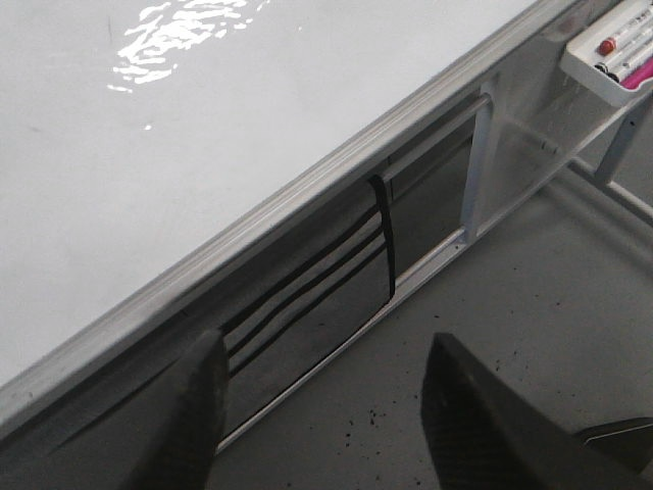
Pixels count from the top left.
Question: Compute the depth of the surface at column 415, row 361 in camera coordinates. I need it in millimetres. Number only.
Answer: 1085

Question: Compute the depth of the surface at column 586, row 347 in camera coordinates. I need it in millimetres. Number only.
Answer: 1051

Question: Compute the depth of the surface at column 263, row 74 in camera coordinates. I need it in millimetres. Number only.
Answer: 295

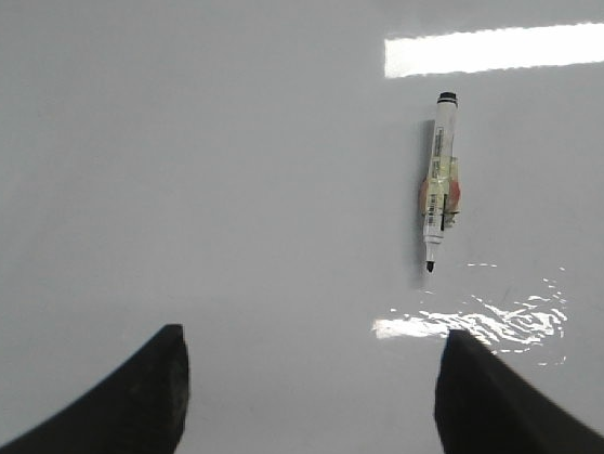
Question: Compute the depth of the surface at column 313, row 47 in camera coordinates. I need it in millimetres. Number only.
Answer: 448

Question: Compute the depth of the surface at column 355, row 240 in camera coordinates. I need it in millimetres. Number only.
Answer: 415

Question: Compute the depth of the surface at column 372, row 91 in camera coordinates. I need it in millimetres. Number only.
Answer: 438

